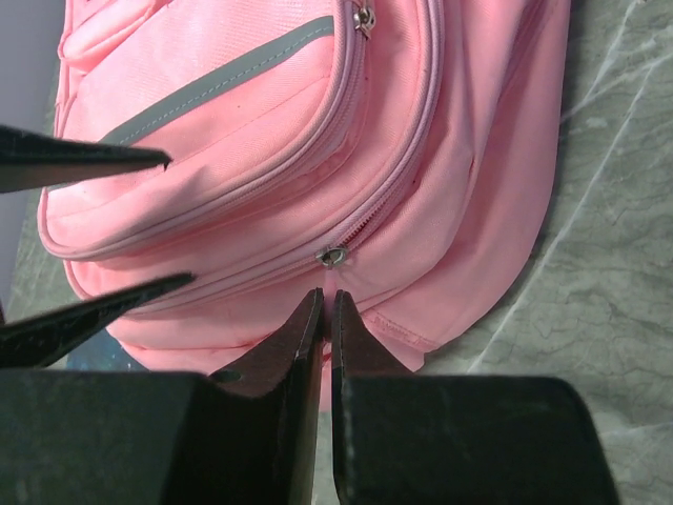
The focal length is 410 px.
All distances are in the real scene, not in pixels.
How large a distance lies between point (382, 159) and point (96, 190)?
15.2 centimetres

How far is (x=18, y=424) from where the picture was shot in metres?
0.03

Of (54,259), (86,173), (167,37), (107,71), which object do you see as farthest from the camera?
(54,259)

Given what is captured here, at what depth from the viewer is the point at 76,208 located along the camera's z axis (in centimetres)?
21.4

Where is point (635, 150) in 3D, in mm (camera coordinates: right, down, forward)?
(136, -46, 191)

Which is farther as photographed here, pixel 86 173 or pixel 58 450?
pixel 86 173

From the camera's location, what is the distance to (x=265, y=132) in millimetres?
168

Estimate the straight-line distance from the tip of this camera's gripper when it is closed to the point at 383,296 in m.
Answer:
0.04

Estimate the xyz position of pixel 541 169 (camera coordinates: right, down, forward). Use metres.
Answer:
(0.093, -0.038, 0.195)

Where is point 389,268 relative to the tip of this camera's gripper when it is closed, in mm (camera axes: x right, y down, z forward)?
(24, -11, 26)

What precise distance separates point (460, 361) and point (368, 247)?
0.10 m

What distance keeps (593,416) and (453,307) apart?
0.257 ft

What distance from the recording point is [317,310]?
0.12 m

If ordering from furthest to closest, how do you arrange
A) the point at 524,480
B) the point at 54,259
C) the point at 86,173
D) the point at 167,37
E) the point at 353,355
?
the point at 54,259 → the point at 167,37 → the point at 86,173 → the point at 353,355 → the point at 524,480

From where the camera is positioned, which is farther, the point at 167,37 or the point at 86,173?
the point at 167,37

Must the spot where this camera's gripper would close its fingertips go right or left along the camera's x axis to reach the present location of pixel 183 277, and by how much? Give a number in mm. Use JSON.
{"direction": "left", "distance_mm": 63}

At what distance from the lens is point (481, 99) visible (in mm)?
173

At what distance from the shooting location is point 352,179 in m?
0.17

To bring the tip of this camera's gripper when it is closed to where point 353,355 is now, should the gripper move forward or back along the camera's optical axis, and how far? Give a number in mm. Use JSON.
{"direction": "back", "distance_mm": 61}

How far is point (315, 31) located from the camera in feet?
0.55

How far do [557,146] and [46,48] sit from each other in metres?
0.74

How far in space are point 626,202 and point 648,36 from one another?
8.0 centimetres

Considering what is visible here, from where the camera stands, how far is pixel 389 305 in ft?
0.63

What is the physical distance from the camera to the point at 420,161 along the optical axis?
0.17 meters

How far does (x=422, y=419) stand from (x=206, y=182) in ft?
0.53

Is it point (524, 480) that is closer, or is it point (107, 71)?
point (524, 480)

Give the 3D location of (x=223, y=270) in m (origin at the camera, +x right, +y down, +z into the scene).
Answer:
(-0.054, 0.009, 0.184)
